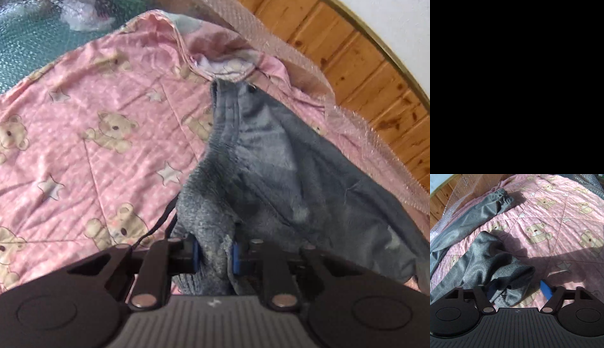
**Question:** How far does the pink teddy-bear quilt at <71, 151> sit from pixel <249, 60> (cm)? Roughly is fine.
**Answer:** From pixel <249, 60> to the pink teddy-bear quilt at <71, 151> it is 38 cm.

**Question:** How far is it from pixel <97, 228> over to pixel <309, 71> (cm)? Roughly is fine.
**Answer:** The vector from pixel <97, 228> to pixel <309, 71> has a length of 40 cm.

**Question:** From where the camera sits, does the pink teddy-bear quilt at <71, 151> lie nearer than pixel <249, 60>? Yes or no?
**Answer:** Yes.

**Question:** farther from camera: pixel <244, 3> or pixel <44, 204>?
**Answer:** Of pixel <244, 3> and pixel <44, 204>, the camera is farther from pixel <244, 3>.

**Question:** Is pixel <123, 58> at a shallower depth than pixel <97, 228>? Yes or no?
**Answer:** No.

